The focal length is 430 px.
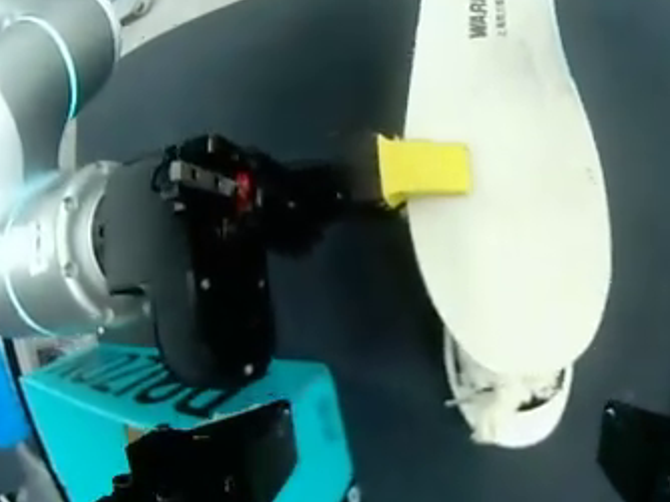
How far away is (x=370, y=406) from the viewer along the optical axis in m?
0.381

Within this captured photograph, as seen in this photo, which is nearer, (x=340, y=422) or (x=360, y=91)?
(x=360, y=91)

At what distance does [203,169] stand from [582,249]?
0.150m

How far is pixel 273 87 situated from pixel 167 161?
249 mm

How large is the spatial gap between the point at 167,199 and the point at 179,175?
0.067 ft

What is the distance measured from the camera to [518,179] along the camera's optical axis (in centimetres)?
15.6

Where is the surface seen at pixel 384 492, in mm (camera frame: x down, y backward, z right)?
(252, -392, 39)

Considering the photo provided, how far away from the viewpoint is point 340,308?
0.378m

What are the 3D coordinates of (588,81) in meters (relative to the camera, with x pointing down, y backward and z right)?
(-0.134, -0.263, 0.185)

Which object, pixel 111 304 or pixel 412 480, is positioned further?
pixel 412 480

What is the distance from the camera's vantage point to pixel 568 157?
0.148 meters

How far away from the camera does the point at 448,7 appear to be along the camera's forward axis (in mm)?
178

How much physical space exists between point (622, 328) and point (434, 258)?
0.222 metres

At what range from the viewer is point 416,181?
16.0 cm

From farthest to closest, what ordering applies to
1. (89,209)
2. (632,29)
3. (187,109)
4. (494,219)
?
(187,109), (632,29), (89,209), (494,219)

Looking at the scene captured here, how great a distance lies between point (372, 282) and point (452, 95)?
0.700 ft

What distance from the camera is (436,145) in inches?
6.40

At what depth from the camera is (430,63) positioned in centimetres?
17.6

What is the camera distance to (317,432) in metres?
0.351

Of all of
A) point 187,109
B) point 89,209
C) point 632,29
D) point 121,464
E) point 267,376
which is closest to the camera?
point 89,209

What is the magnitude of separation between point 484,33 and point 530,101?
0.043 metres

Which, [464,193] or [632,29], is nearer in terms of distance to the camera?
[464,193]

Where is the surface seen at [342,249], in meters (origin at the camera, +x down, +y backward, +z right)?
(-0.001, -0.369, 0.006)
